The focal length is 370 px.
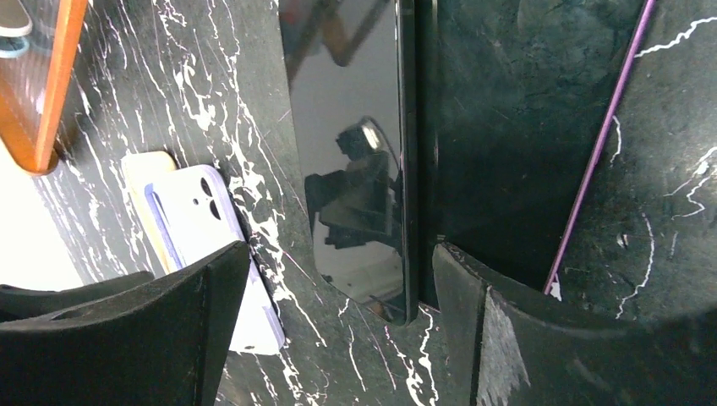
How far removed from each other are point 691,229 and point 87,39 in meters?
0.387

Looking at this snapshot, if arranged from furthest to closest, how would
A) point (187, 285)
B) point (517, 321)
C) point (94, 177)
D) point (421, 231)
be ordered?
1. point (94, 177)
2. point (421, 231)
3. point (187, 285)
4. point (517, 321)

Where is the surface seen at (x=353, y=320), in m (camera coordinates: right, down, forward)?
(-0.003, 0.068, 0.220)

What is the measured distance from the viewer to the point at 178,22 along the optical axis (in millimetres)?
211

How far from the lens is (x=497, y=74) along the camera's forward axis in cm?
11.5

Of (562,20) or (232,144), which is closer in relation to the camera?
(562,20)

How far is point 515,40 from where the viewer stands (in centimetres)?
10.8

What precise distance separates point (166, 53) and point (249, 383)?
30.2 centimetres

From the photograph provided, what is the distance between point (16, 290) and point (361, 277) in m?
0.322

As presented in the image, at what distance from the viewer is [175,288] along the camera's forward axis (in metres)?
0.092

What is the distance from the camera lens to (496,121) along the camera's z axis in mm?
120

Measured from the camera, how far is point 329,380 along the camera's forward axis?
0.265m

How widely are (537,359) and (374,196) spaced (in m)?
0.098

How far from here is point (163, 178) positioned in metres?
0.282

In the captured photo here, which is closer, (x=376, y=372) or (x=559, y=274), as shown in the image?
(x=559, y=274)

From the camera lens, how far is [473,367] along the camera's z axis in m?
0.100

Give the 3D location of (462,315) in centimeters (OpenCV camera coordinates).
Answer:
(3.1, 3.3, 11.1)

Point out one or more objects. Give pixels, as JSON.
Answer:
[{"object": "slim black glass-fronted phone", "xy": [355, 161]}]
